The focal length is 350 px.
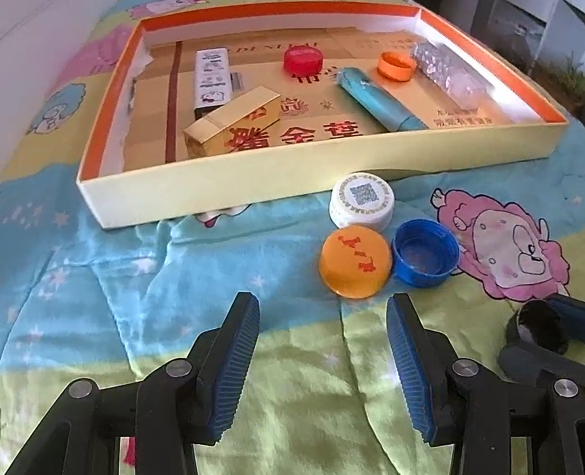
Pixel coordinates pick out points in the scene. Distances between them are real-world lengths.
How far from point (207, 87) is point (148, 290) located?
0.135 m

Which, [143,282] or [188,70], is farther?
[188,70]

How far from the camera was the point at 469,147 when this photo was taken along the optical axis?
6.65 inches

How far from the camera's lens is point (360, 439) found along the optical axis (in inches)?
4.13

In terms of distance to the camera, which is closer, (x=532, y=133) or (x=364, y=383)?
(x=364, y=383)

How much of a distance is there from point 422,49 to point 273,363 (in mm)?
266

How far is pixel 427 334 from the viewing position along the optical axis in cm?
9.3

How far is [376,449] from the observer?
102 millimetres

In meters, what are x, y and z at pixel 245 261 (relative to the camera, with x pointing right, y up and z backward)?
(-0.020, -0.010, -0.146)

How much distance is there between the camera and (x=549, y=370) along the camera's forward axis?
93 mm

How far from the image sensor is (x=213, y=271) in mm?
143

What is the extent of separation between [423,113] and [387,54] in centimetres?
7.0

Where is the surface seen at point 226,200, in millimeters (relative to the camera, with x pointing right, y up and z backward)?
(-31, 17, -159)

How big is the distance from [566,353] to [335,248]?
4.78 inches

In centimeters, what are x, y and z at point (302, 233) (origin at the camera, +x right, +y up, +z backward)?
(0.5, 0.2, -15.5)

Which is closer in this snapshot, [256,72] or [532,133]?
[532,133]

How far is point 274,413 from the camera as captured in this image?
11.0 centimetres

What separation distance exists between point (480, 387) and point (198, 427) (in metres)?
0.065

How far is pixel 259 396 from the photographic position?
11.4 cm

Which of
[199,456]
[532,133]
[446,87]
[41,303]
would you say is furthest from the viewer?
[446,87]

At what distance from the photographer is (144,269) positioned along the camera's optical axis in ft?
0.467

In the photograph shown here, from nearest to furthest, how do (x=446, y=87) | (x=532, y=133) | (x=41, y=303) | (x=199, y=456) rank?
(x=199, y=456) → (x=41, y=303) → (x=532, y=133) → (x=446, y=87)

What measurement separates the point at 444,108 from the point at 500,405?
0.721 ft
